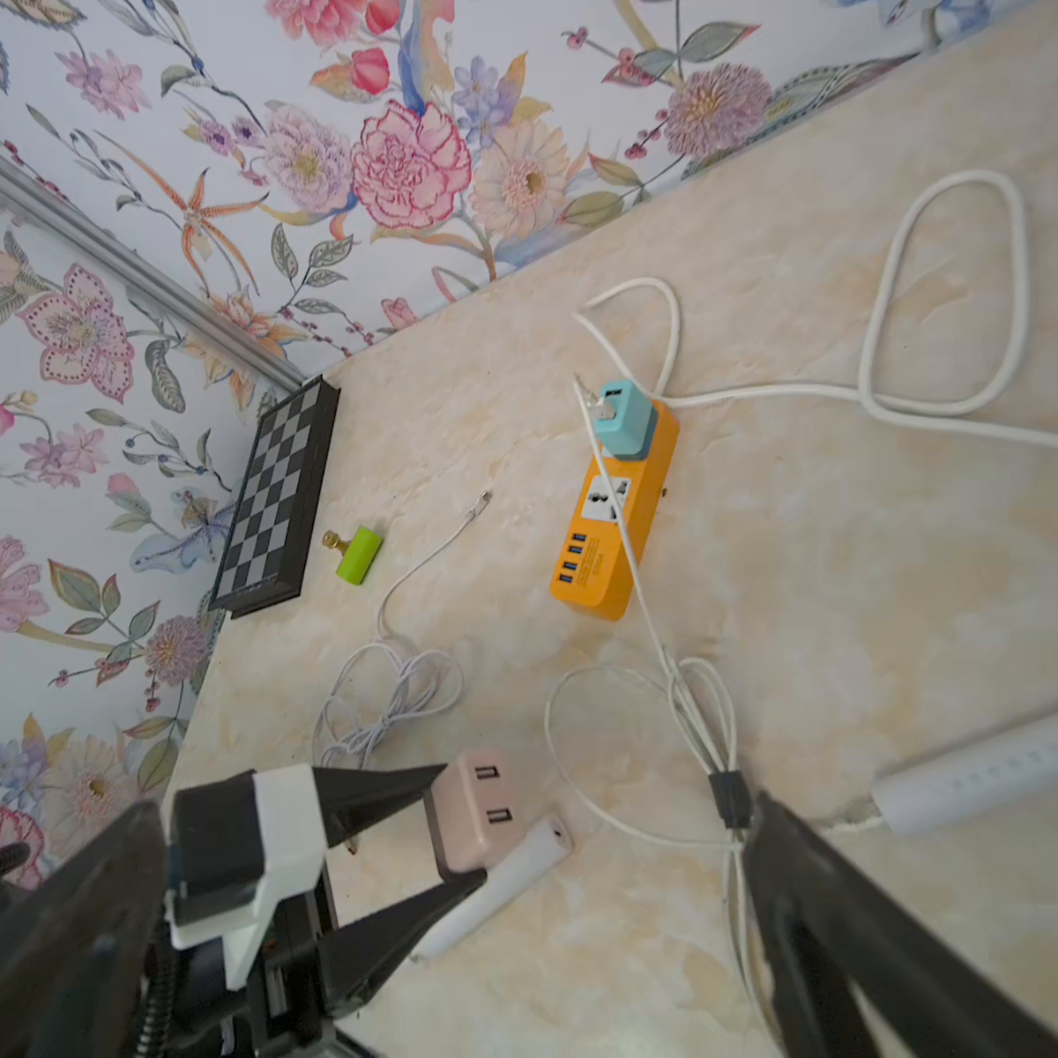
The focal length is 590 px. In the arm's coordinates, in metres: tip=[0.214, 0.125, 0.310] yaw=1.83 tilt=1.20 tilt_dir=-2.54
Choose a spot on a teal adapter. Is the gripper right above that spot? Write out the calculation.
Teal adapter: at (629, 431)
Where the gripper would land: (870, 918)
Error right in the image ≈ -0.046 m
Error up in the image ≈ 0.274 m
Image right, in the arm's axes = (cos(yaw), sin(yaw)) = (cos(1.83), sin(1.83)) = (-0.256, 0.967)
Image up, in the arm's axes = (-sin(yaw), cos(yaw)) = (-0.967, -0.256)
Move = error right × image right + error up × image up = -0.046 × (-0.256, 0.967) + 0.274 × (-0.967, -0.256) = (-0.253, -0.115) m
Goal = tip + move = (0.214, 0.125) + (-0.253, -0.115) = (-0.039, 0.010) m
Distance to move = √((-0.253)² + (-0.115)²) = 0.278 m
Lined up (within 0.02 m)? 0.278 ≥ 0.02, so no
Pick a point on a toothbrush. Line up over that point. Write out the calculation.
Toothbrush: at (923, 802)
Where the gripper would land: (870, 918)
Error right in the image ≈ 0.038 m
Error up in the image ≈ 0.043 m
Image right, in the arm's axes = (cos(yaw), sin(yaw)) = (cos(1.83), sin(1.83)) = (-0.256, 0.967)
Image up, in the arm's axes = (-sin(yaw), cos(yaw)) = (-0.967, -0.256)
Move = error right × image right + error up × image up = 0.038 × (-0.256, 0.967) + 0.043 × (-0.967, -0.256) = (-0.051, 0.026) m
Goal = tip + move = (0.214, 0.125) + (-0.051, 0.026) = (0.163, 0.151) m
Distance to move = √((-0.051)² + 0.026²) = 0.057 m
Lined up before moving (within 0.02 m)? 0.057 ≥ 0.02, so no
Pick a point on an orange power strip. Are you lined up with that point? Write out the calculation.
Orange power strip: at (593, 575)
Where the gripper would land: (870, 918)
Error right in the image ≈ -0.101 m
Error up in the image ≈ 0.194 m
Image right, in the arm's axes = (cos(yaw), sin(yaw)) = (cos(1.83), sin(1.83)) = (-0.256, 0.967)
Image up, in the arm's axes = (-sin(yaw), cos(yaw)) = (-0.967, -0.256)
Move = error right × image right + error up × image up = -0.101 × (-0.256, 0.967) + 0.194 × (-0.967, -0.256) = (-0.162, -0.147) m
Goal = tip + move = (0.214, 0.125) + (-0.162, -0.147) = (0.052, -0.022) m
Distance to move = √((-0.162)² + (-0.147)²) = 0.219 m
Lined up (within 0.02 m)? 0.219 ≥ 0.02, so no
